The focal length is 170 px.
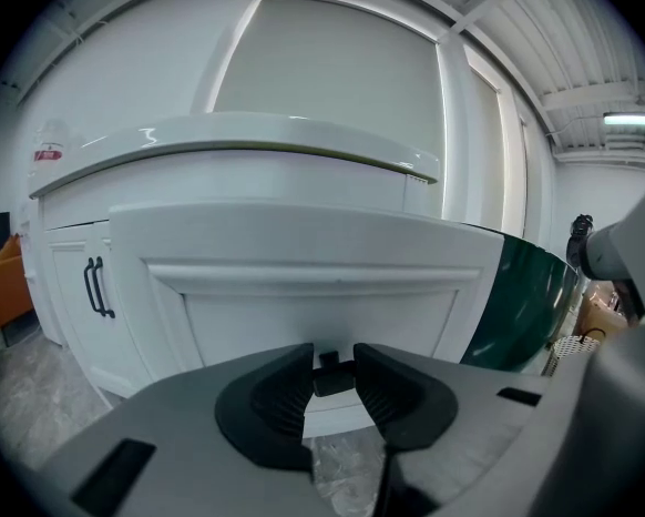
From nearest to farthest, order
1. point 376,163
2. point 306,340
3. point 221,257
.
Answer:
1. point 221,257
2. point 306,340
3. point 376,163

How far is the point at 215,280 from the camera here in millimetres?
77

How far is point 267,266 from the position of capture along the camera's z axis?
0.079 metres

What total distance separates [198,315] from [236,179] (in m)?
0.199

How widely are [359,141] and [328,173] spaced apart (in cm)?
7.1

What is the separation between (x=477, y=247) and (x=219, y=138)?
0.306 m

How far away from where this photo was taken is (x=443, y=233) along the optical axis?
8.8 cm

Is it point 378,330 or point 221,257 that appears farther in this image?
point 378,330

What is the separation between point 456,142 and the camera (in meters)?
0.849

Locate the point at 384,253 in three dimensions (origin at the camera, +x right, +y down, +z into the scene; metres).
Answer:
(0.033, -0.003, 0.086)

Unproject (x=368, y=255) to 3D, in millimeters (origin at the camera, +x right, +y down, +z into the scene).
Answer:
(24, -2, 85)

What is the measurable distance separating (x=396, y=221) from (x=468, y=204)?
122.7 centimetres

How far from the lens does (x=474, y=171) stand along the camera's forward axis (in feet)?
2.653

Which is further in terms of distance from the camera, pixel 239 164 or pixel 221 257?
pixel 239 164

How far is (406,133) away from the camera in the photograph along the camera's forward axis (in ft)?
2.795

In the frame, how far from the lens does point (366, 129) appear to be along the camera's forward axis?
2.662ft

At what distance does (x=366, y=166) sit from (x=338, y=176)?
5.0 centimetres

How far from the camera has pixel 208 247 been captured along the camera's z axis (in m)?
0.072

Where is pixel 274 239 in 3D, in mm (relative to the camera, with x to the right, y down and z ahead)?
(-22, -9, 77)

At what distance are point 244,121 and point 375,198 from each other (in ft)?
0.732

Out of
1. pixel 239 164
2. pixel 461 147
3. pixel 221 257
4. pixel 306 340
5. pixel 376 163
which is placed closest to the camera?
pixel 221 257

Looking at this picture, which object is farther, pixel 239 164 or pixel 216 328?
pixel 239 164

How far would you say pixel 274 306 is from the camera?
0.088 m
